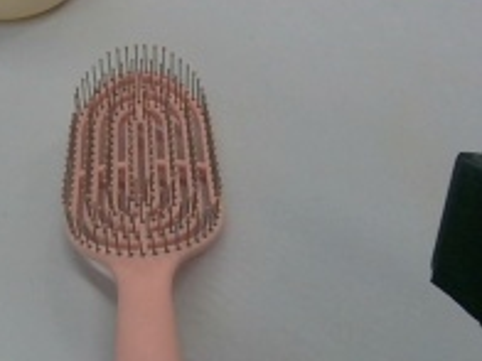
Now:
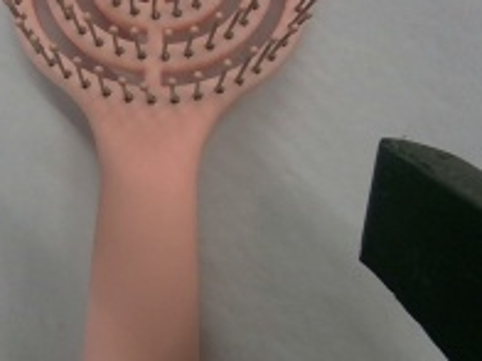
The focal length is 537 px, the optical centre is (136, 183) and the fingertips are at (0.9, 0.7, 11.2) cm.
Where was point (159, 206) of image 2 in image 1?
[151, 304]
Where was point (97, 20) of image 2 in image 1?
[111, 226]
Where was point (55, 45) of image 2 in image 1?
[92, 239]
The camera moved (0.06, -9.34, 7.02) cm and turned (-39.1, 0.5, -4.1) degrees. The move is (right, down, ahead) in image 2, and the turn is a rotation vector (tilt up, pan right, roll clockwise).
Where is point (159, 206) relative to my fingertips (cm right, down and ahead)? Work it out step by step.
In image 1: (151, 304)
Lens distortion: small
Corrected for the turn = (151, 304) rotated by (39.1, -0.5, 4.1) degrees = (152, -82)
Parallax in y = -82 − 206 = -288 px
Pixels from centre = -82 − 183 = -265 px
Depth = (focal length × move down − pixels from centre × move ahead) ÷ parallax = (537 × (-9.34) − (-265) × 7.02) ÷ (-288) = (-5015.58 − (-1860.3)) ÷ (-288) = -3155.28 ÷ (-288) = 11.0 cm
Right of the camera = (x − centre x) × depth ÷ focal length = (159 − 136) × 11.0 ÷ 537 = 0.5 cm
Down from the camera = (y − centre y) × depth ÷ focal length = (206 − 183) × 11.0 ÷ 537 = 0.5 cm
From the fingertips = (right, down, depth) − fingertips = (0.5, 0.5, 11.0) − (0.9, 0.7, 11.2) = (-0.4, -0.2, -0.2) cm
If I closed now, would that point be between the fingertips? yes
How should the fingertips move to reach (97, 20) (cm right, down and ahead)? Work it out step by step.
In image 1: (111, 226)
Lens distortion: small
Corrected for the turn = (111, 226) rotated by (39.1, -0.5, 4.1) degrees = (112, -189)
Parallax in y = -189 − 20 = -209 px
Pixels from centre = -189 − 183 = -372 px
Depth = (focal length × move down − pixels from centre × move ahead) ÷ parallax = (537 × (-9.34) − (-372) × 7.02) ÷ (-209) = (-5015.58 − (-2611.44)) ÷ (-209) = -2404.14 ÷ (-209) = 11.5 cm
Right of the camera = (x − centre x) × depth ÷ focal length = (97 − 136) × 11.5 ÷ 537 = -0.8 cm
Down from the camera = (y − centre y) × depth ÷ focal length = (20 − 183) × 11.5 ÷ 537 = -3.5 cm
From the fingertips = (right, down, depth) − fingertips = (-0.8, -3.5, 11.5) − (0.9, 0.7, 11.2) = (-1.7, -4.2, 0.3) cm
If I closed now, would that point be between the fingertips? no
